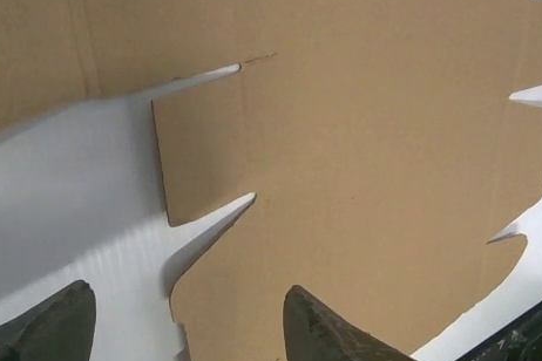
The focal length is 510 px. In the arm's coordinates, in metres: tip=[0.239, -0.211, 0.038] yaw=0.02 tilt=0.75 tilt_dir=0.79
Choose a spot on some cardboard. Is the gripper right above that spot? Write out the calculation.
Cardboard: at (363, 124)
Spot straight below the gripper: (136, 249)
Gap right in the picture ≈ 0.105 m
Gap up in the picture ≈ 0.033 m
Picture right, in the arm's axes = (cos(yaw), sin(yaw)) = (cos(0.02), sin(0.02)) = (1.000, 0.020)
Picture up, in the arm's axes = (-sin(yaw), cos(yaw)) = (-0.020, 1.000)
Move = gap right * picture right + gap up * picture up = 0.105 * (1.000, 0.020) + 0.033 * (-0.020, 1.000) = (0.104, 0.035) m
Goal = tip + move = (0.239, -0.211) + (0.104, 0.035) = (0.343, -0.176) m
Length of the move = sqrt(0.104^2 + 0.035^2) = 0.110 m
Lined up (within 0.02 m)? 0.110 >= 0.02, so no
